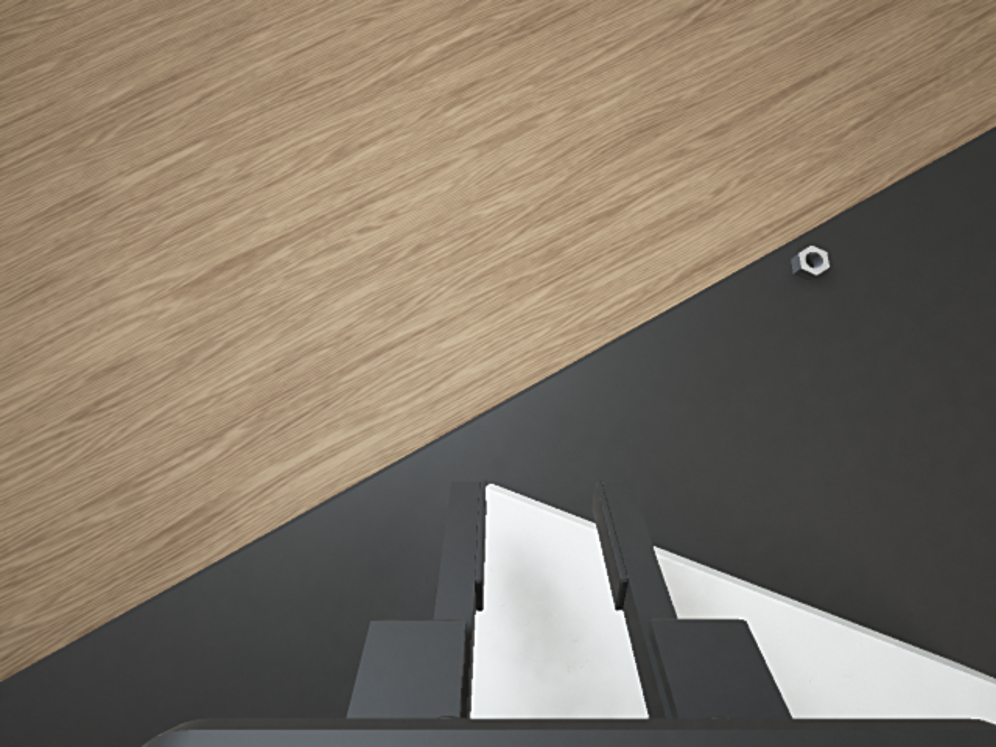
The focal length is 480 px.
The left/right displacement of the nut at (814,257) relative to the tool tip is 13.8 centimeters right.
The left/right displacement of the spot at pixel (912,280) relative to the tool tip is 18.4 centimeters right.
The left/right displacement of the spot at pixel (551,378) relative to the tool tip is 1.3 centimeters right.
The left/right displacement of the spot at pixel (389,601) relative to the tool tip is 5.7 centimeters left.
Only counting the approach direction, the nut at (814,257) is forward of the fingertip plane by 12.9 centimeters.
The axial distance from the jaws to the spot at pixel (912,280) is 12.4 centimeters.
